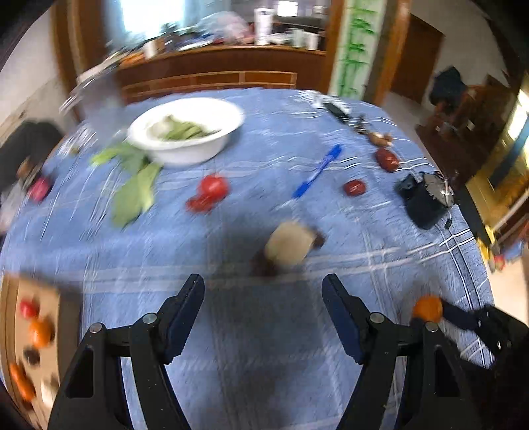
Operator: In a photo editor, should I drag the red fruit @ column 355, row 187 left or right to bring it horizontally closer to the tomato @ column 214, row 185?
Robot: Left.
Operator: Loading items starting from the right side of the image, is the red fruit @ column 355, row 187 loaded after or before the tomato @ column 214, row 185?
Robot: Before.
